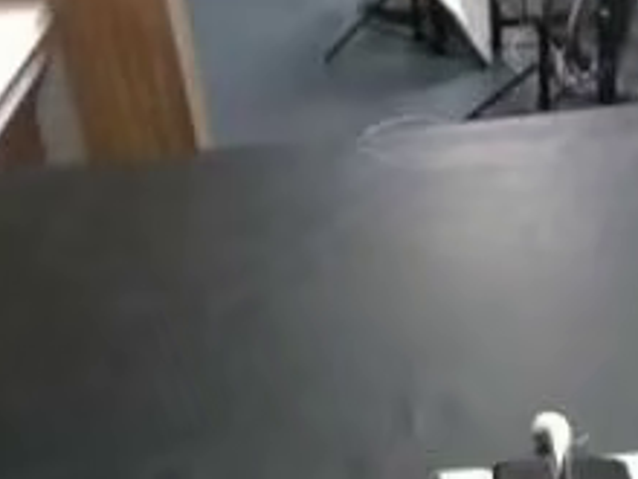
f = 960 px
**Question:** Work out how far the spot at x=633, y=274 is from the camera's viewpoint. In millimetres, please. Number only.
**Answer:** 421

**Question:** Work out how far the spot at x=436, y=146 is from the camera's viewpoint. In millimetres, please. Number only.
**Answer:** 570

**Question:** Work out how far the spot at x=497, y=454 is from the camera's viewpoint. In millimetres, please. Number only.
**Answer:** 330

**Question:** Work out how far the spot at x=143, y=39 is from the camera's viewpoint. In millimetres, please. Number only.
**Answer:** 1063

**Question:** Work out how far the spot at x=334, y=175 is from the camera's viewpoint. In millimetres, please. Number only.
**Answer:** 549

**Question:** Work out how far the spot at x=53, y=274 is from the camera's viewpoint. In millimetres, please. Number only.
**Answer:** 489

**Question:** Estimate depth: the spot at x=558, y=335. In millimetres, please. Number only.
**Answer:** 388

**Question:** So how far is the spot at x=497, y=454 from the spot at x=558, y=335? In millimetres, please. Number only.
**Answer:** 77

